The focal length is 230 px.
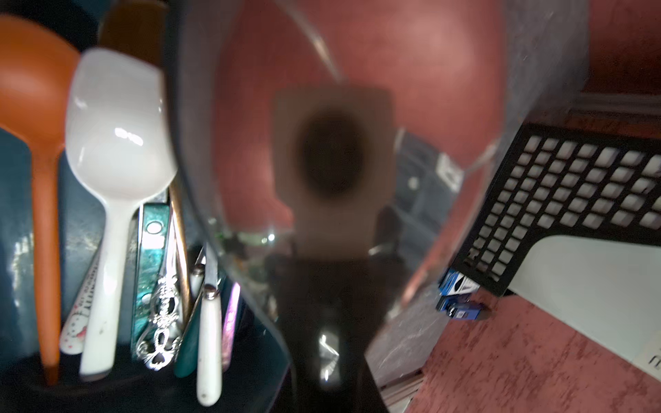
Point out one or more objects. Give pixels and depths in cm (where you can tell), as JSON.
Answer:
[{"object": "shiny metal spoon", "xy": [357, 107]}, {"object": "orange spoon", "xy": [31, 89]}, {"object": "white spoon", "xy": [117, 136], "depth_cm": 9.6}]

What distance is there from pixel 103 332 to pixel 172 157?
0.336 feet

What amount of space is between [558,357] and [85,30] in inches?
30.55

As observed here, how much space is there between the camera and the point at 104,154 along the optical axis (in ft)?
0.321

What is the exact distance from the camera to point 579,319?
0.312 m

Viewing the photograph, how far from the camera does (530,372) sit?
0.499m

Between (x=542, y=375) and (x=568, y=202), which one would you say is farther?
(x=542, y=375)

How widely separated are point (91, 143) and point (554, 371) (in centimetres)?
76.0

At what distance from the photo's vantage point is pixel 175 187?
12.6cm

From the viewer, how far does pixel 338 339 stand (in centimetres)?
7.7

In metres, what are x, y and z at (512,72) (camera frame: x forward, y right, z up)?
(0.308, 0.246, 0.165)

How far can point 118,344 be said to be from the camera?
0.495ft

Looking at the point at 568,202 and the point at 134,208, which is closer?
the point at 134,208

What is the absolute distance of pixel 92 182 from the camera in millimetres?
102

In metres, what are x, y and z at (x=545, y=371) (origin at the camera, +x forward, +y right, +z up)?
(0.483, 0.455, -0.325)

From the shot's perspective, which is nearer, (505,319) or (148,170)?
(148,170)

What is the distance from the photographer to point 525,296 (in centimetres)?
35.5

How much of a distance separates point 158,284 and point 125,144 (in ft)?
0.271
